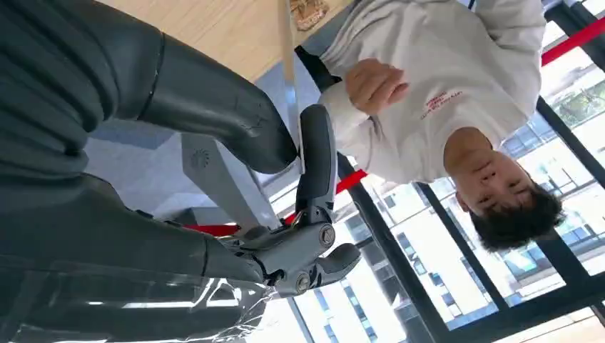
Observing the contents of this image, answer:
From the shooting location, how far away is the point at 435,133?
2.754 ft

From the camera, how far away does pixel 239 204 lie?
49.89 inches

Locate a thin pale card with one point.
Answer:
(290, 93)

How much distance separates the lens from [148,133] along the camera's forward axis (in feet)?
6.203

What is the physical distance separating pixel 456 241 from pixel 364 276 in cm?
108.7

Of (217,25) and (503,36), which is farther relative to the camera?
(503,36)

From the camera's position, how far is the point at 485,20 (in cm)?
83.0

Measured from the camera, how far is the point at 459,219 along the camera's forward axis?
322.5cm

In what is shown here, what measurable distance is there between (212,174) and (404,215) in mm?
2719

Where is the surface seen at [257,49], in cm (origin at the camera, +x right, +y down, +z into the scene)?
(-8.6, -23.2, 57.7)

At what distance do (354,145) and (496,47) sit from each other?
1.503 feet

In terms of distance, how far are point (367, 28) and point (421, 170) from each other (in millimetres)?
431

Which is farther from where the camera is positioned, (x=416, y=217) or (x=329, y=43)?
(x=416, y=217)

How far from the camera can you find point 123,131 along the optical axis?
5.763 ft

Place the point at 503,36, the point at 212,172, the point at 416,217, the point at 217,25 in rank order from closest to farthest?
the point at 217,25, the point at 503,36, the point at 212,172, the point at 416,217

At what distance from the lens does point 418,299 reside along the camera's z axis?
318.7 cm

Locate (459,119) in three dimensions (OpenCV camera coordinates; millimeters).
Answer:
(414, -143, 811)

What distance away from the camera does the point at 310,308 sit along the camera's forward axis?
3.780 meters
